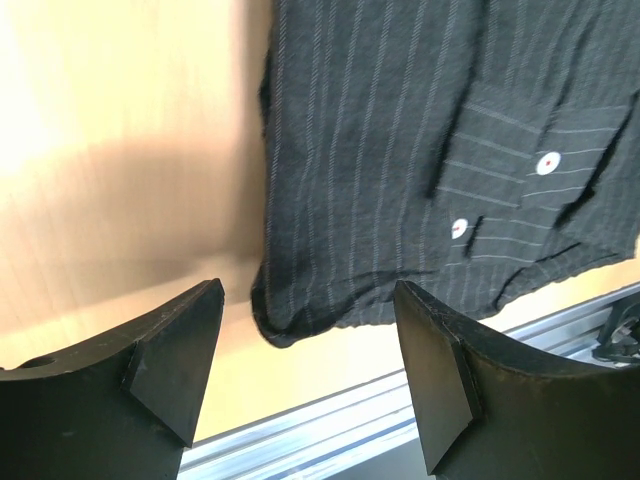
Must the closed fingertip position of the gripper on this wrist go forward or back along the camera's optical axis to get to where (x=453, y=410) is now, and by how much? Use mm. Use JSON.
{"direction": "back", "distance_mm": 62}

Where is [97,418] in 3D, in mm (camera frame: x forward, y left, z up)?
(70, 41, -31)

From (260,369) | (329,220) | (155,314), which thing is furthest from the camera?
(260,369)

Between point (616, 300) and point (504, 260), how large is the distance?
0.674 feet

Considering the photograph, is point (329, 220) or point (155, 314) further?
point (329, 220)

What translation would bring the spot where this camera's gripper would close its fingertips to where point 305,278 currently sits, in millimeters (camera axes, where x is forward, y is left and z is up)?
(12, 1, 3)

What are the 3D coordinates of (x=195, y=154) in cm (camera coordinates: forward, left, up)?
(13.5, 4.4, 3.2)

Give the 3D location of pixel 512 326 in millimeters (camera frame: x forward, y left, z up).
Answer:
(292, -142, -61)

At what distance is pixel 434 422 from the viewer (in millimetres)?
102

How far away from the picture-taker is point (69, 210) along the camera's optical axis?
0.127 m

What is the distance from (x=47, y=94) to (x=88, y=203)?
0.113 ft

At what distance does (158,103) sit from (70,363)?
0.274 feet

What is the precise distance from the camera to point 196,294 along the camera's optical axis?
12.7 centimetres

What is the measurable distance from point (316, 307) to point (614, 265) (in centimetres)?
27.6

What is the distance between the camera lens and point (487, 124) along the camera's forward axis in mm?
158

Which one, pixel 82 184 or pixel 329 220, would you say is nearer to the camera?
pixel 82 184

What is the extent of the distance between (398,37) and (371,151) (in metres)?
0.041

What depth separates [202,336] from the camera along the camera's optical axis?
0.130 meters

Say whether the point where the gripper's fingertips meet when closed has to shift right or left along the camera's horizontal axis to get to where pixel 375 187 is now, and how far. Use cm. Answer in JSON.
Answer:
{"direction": "right", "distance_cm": 2.8}

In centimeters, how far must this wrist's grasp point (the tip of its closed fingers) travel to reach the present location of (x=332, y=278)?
2.6

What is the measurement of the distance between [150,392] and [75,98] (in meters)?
0.086

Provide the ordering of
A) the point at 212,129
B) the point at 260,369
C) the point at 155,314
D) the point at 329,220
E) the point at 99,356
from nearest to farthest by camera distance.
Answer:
1. the point at 99,356
2. the point at 155,314
3. the point at 212,129
4. the point at 329,220
5. the point at 260,369

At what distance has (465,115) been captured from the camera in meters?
0.154

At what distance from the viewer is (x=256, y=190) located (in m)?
0.152

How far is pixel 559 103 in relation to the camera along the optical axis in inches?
6.77

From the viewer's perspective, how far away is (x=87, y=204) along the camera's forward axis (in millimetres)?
129

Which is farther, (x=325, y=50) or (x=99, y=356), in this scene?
(x=325, y=50)
